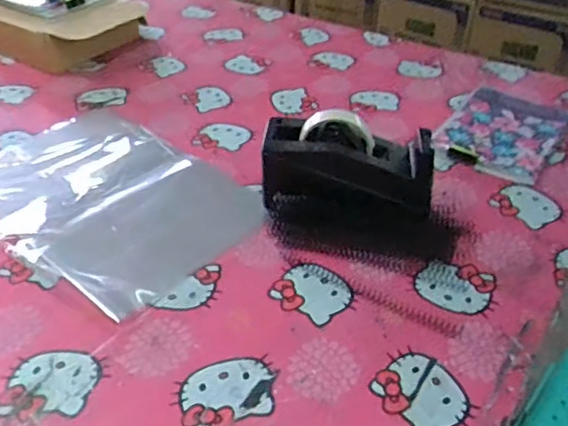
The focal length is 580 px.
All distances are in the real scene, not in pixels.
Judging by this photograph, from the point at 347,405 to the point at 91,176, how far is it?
0.48 metres

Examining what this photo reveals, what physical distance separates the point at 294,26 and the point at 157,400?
2.886 feet

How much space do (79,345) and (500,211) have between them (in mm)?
505

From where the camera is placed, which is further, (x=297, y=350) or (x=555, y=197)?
(x=555, y=197)

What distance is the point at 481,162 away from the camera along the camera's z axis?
794 mm

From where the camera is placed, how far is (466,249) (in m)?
0.65

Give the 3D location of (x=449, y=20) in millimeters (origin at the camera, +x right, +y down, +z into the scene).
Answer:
(505, -587, 1765)

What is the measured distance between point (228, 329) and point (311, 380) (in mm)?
98

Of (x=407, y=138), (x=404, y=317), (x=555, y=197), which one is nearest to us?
(x=404, y=317)

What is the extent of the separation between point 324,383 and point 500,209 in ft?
1.12

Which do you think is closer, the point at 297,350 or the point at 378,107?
the point at 297,350

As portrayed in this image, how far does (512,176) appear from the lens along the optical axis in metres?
0.76

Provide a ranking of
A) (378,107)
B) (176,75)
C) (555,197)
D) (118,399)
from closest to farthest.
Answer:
(118,399) → (555,197) → (378,107) → (176,75)

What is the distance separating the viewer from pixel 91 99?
3.087 ft

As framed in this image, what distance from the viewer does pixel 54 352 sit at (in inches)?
21.75

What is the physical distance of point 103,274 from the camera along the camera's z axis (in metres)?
0.63

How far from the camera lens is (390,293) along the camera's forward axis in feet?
1.99

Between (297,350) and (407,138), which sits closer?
(297,350)

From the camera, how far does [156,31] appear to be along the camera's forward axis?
1142 mm

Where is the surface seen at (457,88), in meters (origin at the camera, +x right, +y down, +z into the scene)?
(0.282, -0.202, 0.940)

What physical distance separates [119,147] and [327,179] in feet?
1.09

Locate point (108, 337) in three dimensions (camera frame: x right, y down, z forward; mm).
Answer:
(-170, 121, 564)

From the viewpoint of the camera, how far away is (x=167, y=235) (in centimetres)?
67.2
